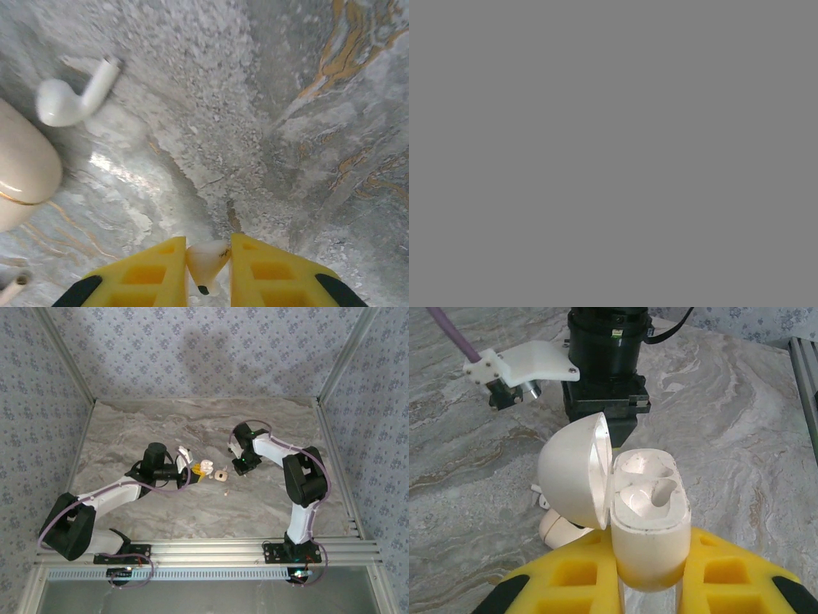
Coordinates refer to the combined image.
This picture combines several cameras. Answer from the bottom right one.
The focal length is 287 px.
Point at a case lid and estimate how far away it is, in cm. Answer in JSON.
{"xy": [575, 472], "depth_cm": 6.3}
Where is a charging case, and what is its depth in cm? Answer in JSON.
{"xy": [647, 535], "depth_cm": 6.2}
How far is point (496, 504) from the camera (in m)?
0.26
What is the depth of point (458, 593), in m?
0.21
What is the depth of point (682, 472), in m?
0.32
